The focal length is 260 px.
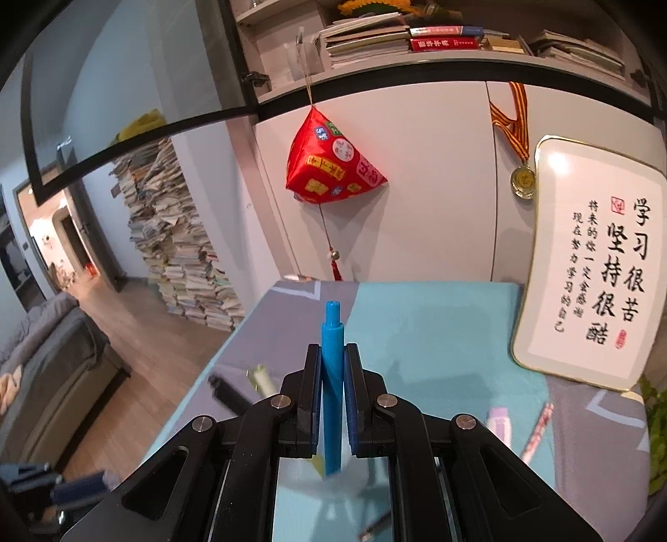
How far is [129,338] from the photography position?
1.425m

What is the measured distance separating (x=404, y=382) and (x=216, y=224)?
0.647 meters

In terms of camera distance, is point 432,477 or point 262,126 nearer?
point 432,477

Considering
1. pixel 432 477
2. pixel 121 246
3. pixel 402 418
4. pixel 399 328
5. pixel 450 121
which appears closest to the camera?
pixel 432 477

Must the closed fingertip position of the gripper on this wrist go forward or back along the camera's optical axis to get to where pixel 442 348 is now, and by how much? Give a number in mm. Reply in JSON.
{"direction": "forward", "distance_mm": 141}

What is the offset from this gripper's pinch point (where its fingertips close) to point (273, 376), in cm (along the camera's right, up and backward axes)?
(-7.3, -7.6, -16.6)

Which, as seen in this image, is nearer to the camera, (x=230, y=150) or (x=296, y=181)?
(x=296, y=181)

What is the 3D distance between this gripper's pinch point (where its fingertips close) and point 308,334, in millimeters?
221

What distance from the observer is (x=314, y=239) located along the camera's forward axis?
25.86 inches

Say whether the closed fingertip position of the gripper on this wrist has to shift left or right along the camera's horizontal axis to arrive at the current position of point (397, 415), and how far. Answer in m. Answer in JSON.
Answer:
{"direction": "right", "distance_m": 0.020}

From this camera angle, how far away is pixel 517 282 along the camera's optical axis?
0.497m

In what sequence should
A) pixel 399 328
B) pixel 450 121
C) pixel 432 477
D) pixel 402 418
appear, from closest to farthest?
pixel 432 477 → pixel 402 418 → pixel 399 328 → pixel 450 121

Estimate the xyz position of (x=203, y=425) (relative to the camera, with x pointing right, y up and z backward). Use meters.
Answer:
(-0.040, -0.044, -0.064)

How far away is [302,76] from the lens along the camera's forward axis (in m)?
0.431

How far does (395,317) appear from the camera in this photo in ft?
1.087

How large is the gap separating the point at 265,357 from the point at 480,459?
31.0cm

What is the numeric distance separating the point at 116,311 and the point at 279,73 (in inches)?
101.80

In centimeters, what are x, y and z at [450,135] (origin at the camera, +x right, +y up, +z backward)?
(22.3, 27.9, -38.3)

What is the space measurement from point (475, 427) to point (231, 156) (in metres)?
0.636

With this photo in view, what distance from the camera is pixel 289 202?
0.616 m

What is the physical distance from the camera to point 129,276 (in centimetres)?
244.5

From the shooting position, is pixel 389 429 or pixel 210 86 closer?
pixel 389 429

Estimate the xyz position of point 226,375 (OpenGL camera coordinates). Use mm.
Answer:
(-142, -122, -310)

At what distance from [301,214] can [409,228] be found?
26.7cm

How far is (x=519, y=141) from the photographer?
0.319 meters

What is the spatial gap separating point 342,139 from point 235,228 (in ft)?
1.265

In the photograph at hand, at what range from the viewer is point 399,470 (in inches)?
2.00
